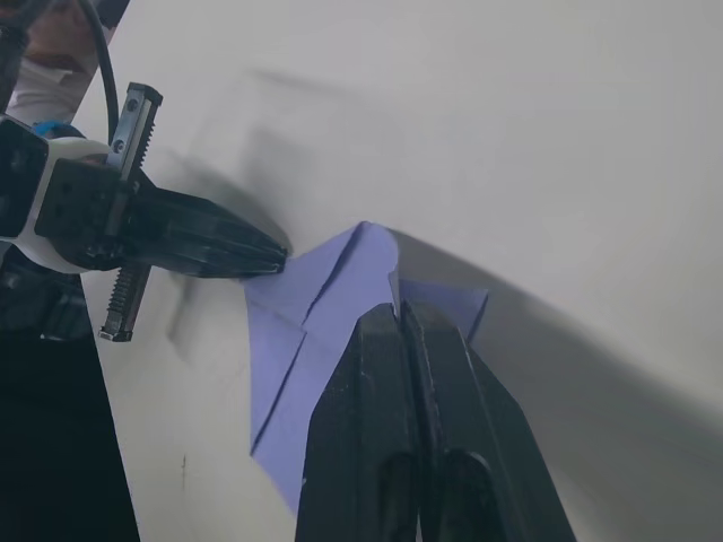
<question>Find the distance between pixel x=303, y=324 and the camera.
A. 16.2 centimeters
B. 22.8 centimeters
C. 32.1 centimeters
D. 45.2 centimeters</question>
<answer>A. 16.2 centimeters</answer>
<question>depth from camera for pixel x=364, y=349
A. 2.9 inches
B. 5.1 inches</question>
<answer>A. 2.9 inches</answer>
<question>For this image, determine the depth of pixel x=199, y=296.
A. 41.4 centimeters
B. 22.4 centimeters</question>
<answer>B. 22.4 centimeters</answer>
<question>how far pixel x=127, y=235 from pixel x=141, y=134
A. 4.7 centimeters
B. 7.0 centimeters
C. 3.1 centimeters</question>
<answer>A. 4.7 centimeters</answer>
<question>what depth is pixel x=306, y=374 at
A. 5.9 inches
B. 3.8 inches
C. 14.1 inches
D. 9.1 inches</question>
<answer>A. 5.9 inches</answer>
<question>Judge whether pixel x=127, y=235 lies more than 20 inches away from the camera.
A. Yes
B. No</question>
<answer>B. No</answer>
